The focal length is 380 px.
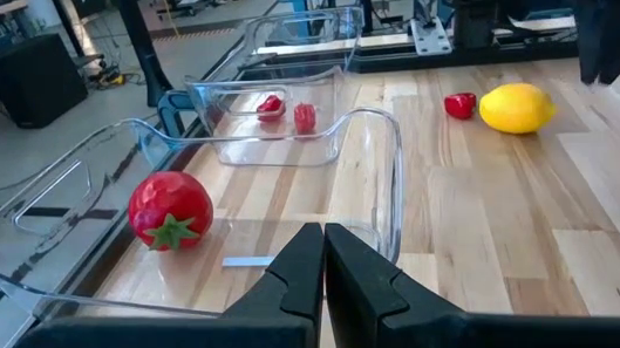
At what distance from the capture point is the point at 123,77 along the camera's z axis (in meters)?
3.428

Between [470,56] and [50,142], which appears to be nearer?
[470,56]

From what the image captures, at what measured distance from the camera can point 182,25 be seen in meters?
4.494

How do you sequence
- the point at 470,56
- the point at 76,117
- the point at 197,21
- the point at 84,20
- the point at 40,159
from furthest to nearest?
the point at 197,21, the point at 84,20, the point at 76,117, the point at 40,159, the point at 470,56

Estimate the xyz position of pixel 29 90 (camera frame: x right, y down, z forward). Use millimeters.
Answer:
(-2173, -646, 2815)

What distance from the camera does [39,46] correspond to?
2.905 m

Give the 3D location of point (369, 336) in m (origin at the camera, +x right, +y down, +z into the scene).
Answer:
(0.010, 0.028, 0.064)

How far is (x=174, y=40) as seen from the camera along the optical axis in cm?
401.8

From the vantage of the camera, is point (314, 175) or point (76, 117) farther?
point (76, 117)

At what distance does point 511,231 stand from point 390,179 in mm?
115

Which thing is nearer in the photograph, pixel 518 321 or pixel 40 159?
pixel 518 321

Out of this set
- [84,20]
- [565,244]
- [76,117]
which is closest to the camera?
[565,244]

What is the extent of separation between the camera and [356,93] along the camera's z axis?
552 millimetres

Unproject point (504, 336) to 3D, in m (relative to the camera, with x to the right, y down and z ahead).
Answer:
(0.018, 0.015, 0.036)

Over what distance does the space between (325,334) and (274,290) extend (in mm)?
206

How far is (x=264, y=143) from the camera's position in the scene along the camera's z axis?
465mm

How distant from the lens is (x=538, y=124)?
397 mm

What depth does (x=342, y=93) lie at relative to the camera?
1.829 feet

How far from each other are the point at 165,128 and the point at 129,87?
3.232 m

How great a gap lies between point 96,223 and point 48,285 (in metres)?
0.077

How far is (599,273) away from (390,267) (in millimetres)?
264

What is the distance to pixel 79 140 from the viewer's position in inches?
103.74

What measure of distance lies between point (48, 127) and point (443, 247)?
3411 millimetres
